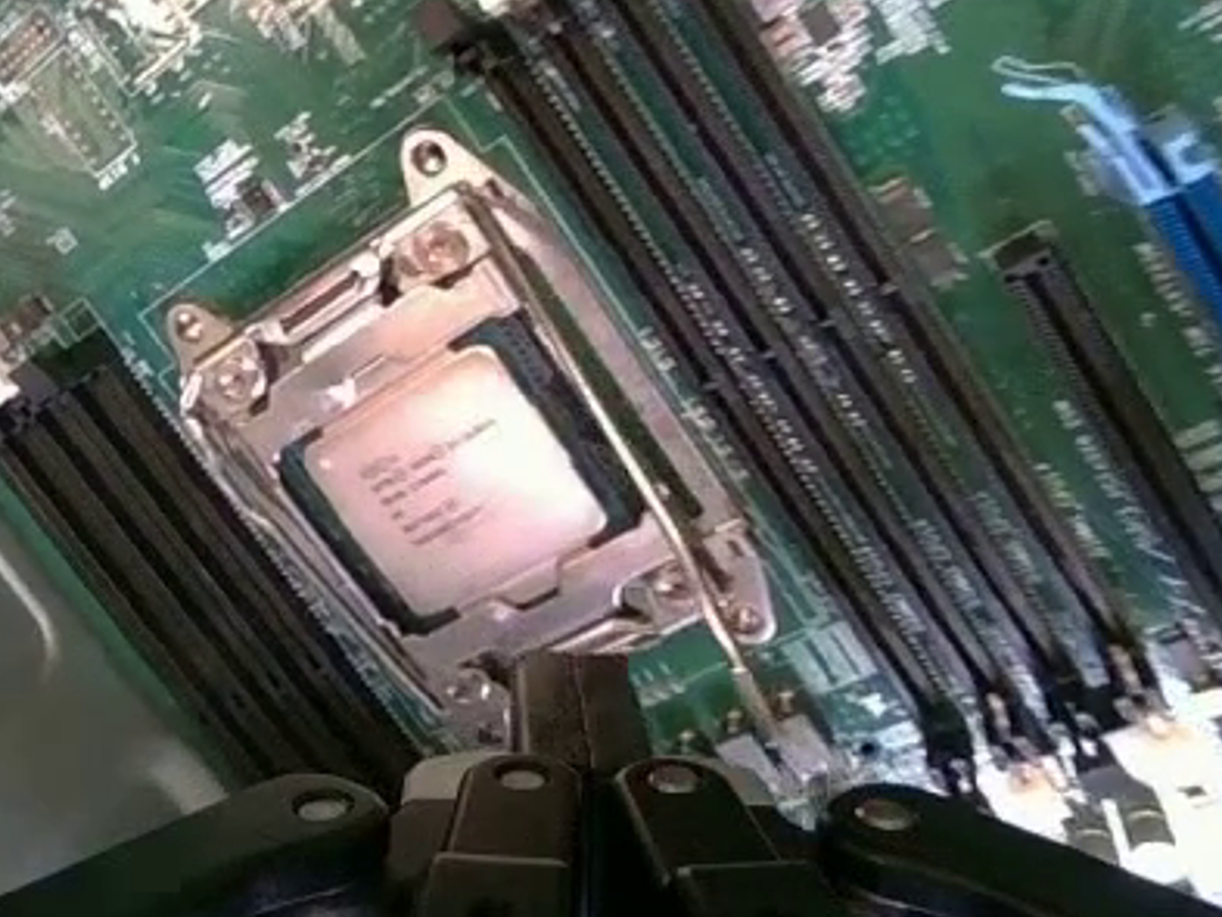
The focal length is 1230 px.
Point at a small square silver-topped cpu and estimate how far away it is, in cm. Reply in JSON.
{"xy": [449, 477], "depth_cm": 20.7}
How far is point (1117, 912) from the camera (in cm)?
8.8
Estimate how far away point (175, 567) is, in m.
0.237
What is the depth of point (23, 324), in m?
0.228
